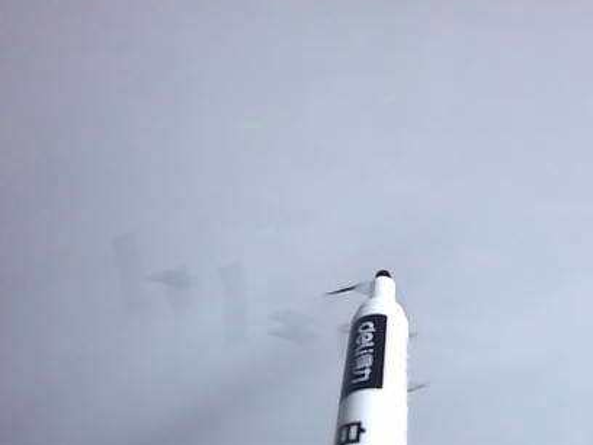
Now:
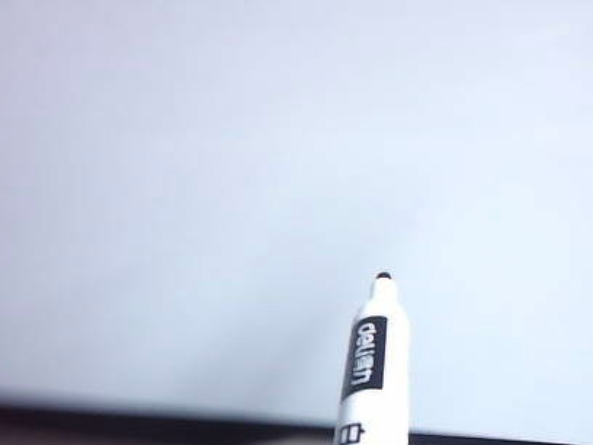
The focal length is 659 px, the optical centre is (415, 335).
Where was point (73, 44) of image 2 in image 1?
[310, 385]
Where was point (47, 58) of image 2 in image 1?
[289, 386]
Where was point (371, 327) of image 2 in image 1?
moved
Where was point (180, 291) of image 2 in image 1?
out of view
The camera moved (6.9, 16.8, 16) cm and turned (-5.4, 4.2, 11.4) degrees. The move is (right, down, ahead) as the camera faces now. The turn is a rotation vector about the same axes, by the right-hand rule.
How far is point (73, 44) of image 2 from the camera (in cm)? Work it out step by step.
In image 1: (310, 385)
Lens distortion: small
Without the rotation = (310, 385) rotated by (5.4, -4.2, -11.4) degrees = (267, 348)
Disparity in y = 348 - 44 = 304 px
Pixels from centre = 348 - 335 = 13 px
Depth = (focal length · move down - pixels from centre · move ahead) / disparity = (659 · 16.8 - 13 · 16) / 304 = (11071.2 - 208) / 304 = 10863.2 / 304 = 35.7 cm
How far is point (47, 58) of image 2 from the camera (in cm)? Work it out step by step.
In image 1: (289, 386)
Lens distortion: small
Without the rotation = (289, 386) rotated by (5.4, -4.2, -11.4) degrees = (246, 353)
Disparity in y = 353 - 58 = 295 px
Pixels from centre = 353 - 335 = 18 px
Depth = (focal length · move down - pixels from centre · move ahead) / disparity = (659 · 16.8 - 18 · 16) / 295 = (11071.2 - 288) / 295 = 10783.2 / 295 = 36.6 cm
